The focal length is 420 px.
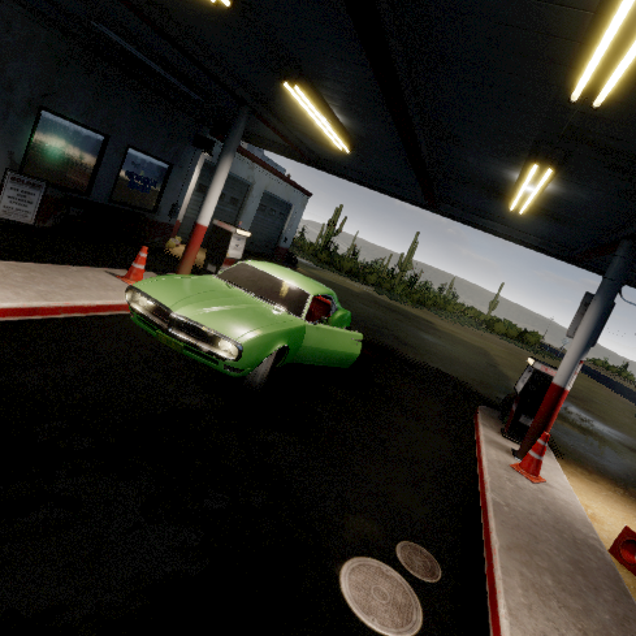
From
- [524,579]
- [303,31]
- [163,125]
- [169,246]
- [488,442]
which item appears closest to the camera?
[524,579]

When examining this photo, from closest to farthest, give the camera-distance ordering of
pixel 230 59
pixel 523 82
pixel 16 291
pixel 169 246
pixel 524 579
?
pixel 523 82
pixel 524 579
pixel 16 291
pixel 230 59
pixel 169 246

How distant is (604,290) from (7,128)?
11179mm

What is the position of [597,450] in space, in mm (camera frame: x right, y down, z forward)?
(7010, 3283, 10308)

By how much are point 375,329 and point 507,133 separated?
10212 mm

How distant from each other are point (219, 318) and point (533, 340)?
45318 millimetres

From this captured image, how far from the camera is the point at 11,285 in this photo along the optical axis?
5.55m

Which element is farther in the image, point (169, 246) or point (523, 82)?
point (169, 246)

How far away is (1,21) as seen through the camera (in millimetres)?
7302

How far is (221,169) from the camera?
8.25m

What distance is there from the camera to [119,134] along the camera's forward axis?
10293mm

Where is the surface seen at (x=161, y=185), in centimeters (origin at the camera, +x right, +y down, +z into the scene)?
(-460, -397, 1233)

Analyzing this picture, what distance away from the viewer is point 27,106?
8.29m

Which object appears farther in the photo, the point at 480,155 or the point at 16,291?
the point at 480,155

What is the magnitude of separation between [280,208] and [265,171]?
3206 millimetres

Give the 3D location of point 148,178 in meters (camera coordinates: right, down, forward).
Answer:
(-4.77, -3.99, 11.80)

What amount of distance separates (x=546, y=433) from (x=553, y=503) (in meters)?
0.98

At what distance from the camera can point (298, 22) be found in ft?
13.8

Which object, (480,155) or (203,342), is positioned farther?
(480,155)

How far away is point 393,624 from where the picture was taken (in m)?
3.09

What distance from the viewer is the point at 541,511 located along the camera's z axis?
5.29 meters

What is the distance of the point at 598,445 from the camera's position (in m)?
10.9

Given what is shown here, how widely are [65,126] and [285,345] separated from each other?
302 inches
